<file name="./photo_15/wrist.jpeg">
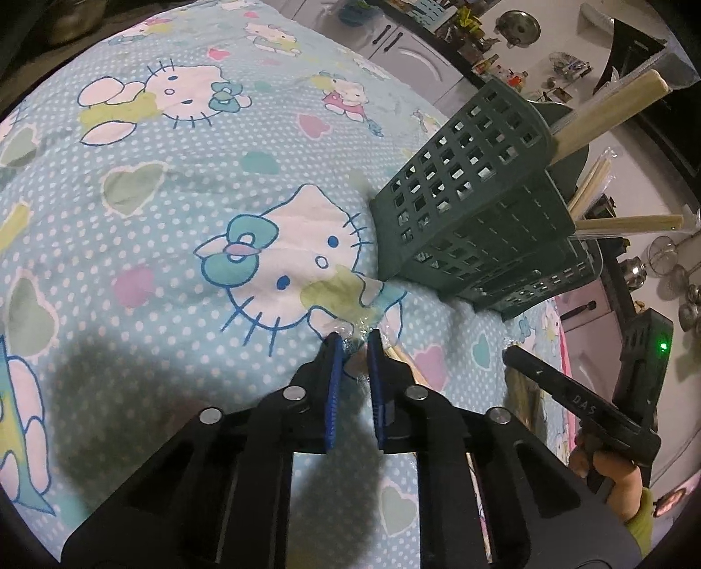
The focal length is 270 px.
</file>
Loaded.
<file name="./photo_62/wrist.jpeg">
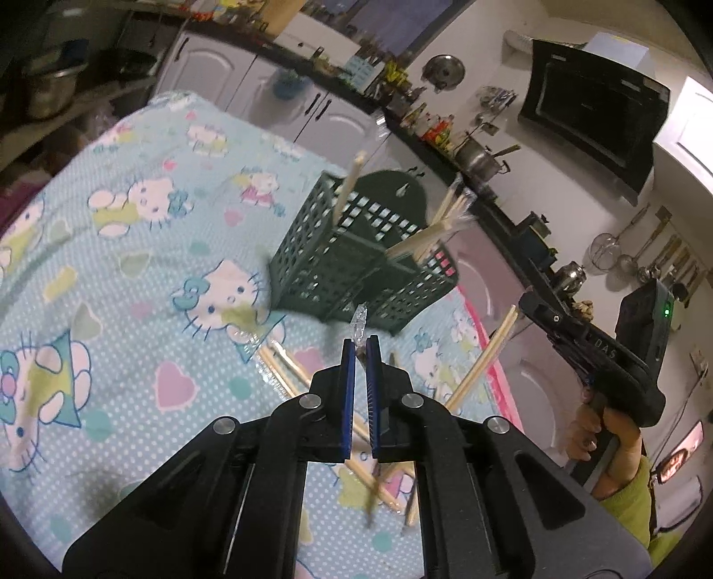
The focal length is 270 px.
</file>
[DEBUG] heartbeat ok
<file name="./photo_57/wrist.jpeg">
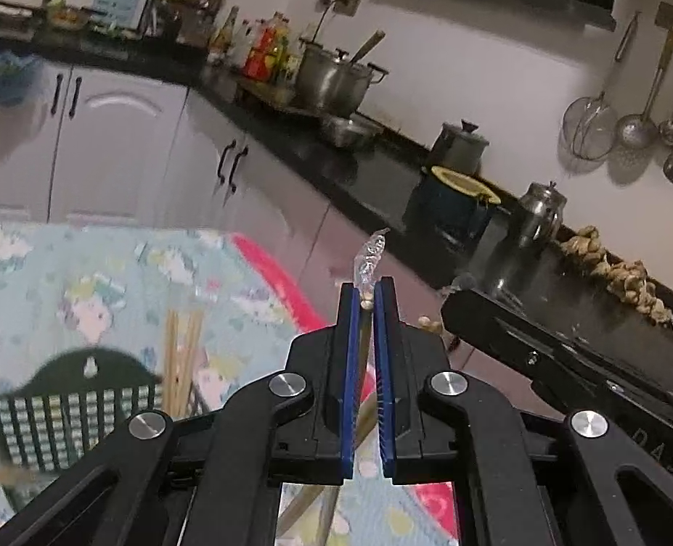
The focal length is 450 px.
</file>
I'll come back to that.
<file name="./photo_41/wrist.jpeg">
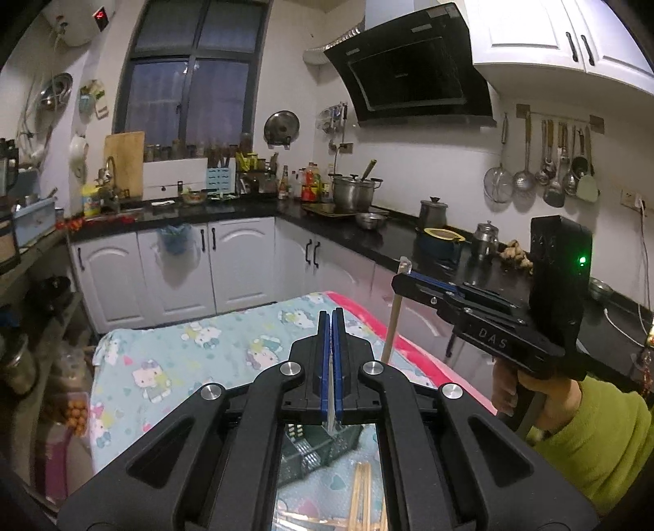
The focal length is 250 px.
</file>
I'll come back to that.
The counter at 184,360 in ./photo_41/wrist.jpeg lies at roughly 48.9 centimetres from the camera.
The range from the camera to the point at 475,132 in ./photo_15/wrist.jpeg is 11.3 centimetres.
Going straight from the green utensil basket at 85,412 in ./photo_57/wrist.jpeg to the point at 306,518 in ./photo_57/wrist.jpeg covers 22.9 centimetres.
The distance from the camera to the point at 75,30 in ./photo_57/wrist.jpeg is 120.7 centimetres.
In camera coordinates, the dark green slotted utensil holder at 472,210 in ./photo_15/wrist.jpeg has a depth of 10.9 centimetres.
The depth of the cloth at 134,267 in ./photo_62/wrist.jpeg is 17.8 centimetres.
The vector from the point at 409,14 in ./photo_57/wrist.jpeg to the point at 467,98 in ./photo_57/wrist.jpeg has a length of 42.9 centimetres.
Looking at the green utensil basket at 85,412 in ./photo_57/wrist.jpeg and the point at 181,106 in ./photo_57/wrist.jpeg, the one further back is the point at 181,106 in ./photo_57/wrist.jpeg.
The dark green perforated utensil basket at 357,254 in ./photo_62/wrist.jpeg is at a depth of 23.2 centimetres.
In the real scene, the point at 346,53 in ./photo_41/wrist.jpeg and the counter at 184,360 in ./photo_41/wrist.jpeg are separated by 155.2 centimetres, point to point.
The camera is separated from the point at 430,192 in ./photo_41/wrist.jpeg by 120.7 centimetres.
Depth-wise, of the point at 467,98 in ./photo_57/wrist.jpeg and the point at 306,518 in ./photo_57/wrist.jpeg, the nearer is the point at 306,518 in ./photo_57/wrist.jpeg.
